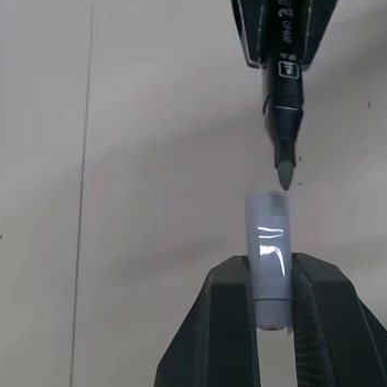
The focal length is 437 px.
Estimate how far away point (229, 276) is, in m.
0.085
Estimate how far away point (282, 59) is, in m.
0.107
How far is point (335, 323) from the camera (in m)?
0.070
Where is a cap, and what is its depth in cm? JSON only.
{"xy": [271, 249], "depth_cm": 9.4}
